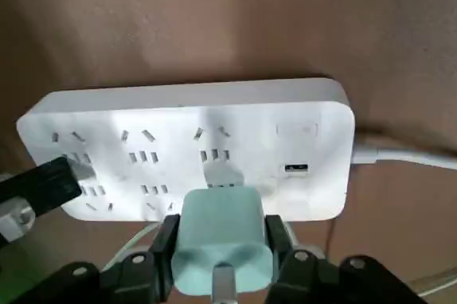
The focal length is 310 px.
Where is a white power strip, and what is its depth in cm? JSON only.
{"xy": [142, 146], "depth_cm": 16.9}
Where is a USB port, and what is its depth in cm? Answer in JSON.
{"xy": [301, 168], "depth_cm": 17.0}
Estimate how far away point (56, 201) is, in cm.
16.9
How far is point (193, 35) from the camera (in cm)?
16.2
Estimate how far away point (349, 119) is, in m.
0.152
